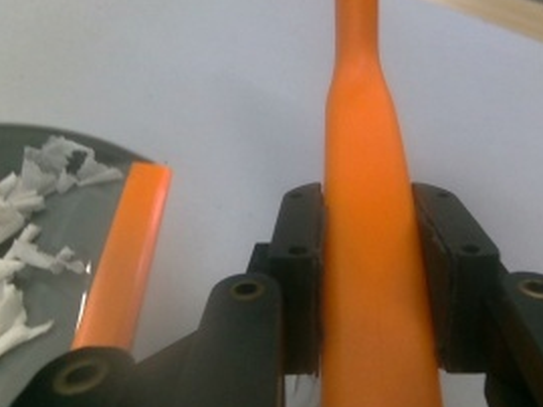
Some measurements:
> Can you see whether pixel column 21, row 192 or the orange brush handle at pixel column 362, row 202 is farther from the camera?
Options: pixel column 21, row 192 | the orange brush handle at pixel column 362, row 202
pixel column 21, row 192
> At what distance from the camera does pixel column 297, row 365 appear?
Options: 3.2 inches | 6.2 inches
3.2 inches
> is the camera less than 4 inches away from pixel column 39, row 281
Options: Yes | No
No
